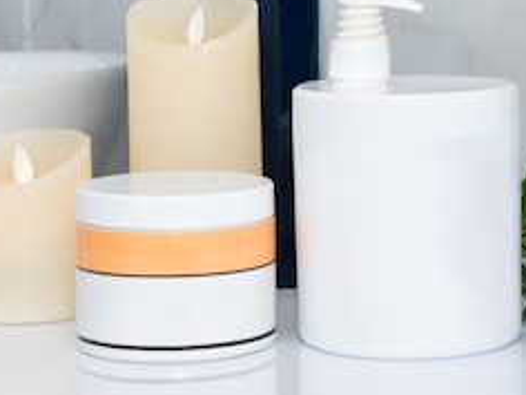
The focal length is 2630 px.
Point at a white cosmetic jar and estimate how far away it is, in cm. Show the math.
Location: (177, 266)
Edges: (76, 286), (275, 244)
Size in pixels = sqrt((275 - 76)^2 + (286 - 244)^2) = 203 px
Real size: about 9.5 cm
Depth = focal length * real size / size in pixels = 2630 * 9.5 / 203 = 123.1 cm
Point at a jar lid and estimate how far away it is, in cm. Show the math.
Location: (174, 199)
Edges: (79, 204), (275, 197)
Size in pixels = sqrt((275 - 79)^2 + (204 - 197)^2) = 196 px
Real size: about 9.3 cm
Depth = focal length * real size / size in pixels = 2630 * 9.3 / 196 = 124.8 cm
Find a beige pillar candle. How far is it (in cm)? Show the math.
Location: (18, 224)
Edges: (5, 322), (32, 130)
Size in pixels = sqrt((32 - 5)^2 + (322 - 130)^2) = 194 px
Real size: about 9.9 cm
Depth = focal length * real size / size in pixels = 2630 * 9.9 / 194 = 134.2 cm
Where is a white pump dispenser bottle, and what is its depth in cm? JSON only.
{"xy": [404, 201], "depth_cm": 123.1}
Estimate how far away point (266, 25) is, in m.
1.404
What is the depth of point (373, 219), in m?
1.234
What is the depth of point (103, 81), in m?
1.484
